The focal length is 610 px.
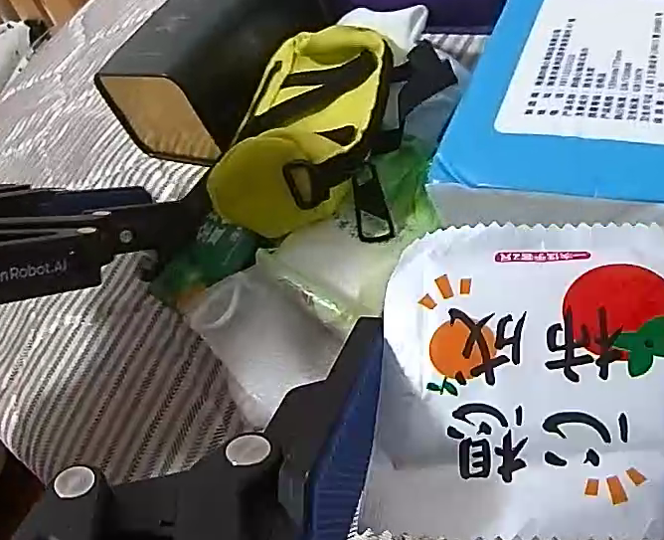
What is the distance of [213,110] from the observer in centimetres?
28.7

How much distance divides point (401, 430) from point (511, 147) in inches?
3.79

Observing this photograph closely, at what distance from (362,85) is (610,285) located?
0.535 ft

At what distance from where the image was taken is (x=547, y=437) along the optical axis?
0.096 m

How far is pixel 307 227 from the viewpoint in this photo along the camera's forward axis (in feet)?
0.743

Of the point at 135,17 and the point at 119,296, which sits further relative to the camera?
the point at 135,17

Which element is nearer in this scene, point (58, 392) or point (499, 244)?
point (499, 244)

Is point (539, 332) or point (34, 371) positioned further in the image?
point (34, 371)

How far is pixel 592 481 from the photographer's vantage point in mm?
90

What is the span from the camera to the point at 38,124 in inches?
17.74

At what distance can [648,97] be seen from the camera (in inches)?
6.11

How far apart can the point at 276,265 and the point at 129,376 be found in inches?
3.82

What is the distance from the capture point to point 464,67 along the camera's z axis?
0.948ft

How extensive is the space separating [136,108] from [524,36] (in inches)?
8.24

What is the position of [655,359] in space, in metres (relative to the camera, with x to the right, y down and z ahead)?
(0.055, 0.017, 0.095)

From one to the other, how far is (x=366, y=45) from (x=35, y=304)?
0.230 m

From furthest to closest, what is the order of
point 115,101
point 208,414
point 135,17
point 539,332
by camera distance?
point 135,17
point 115,101
point 208,414
point 539,332

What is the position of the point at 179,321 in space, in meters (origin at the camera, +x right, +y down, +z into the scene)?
(-0.069, 0.024, 0.267)

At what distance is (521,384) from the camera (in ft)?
0.330

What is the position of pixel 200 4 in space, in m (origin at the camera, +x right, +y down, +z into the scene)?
(-0.077, -0.134, 0.300)

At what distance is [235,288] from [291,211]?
0.037 metres

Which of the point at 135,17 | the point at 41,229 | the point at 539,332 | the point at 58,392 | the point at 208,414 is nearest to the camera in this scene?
the point at 539,332

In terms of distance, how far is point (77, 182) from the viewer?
0.371 metres
